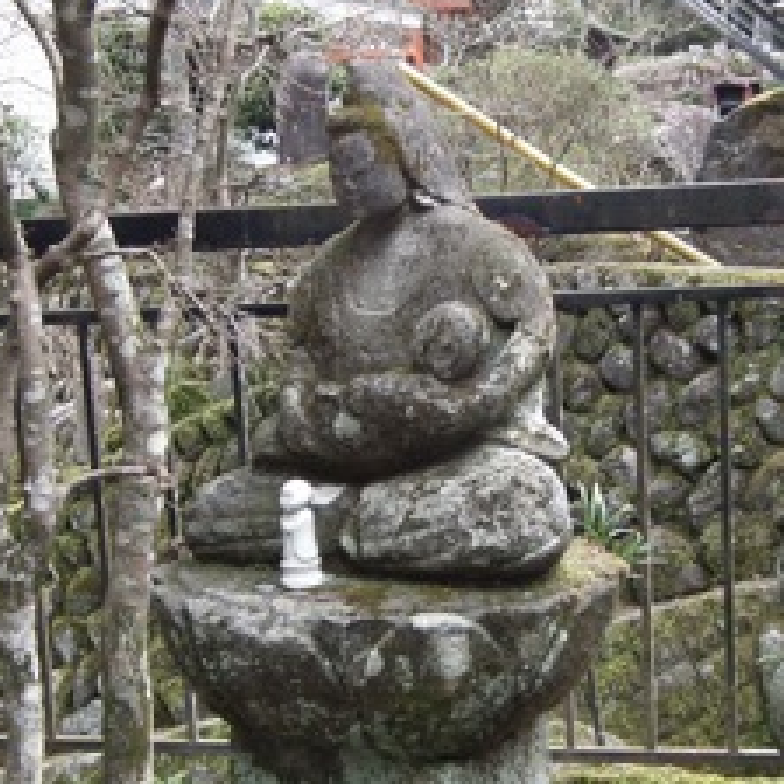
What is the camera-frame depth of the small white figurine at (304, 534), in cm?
261.3
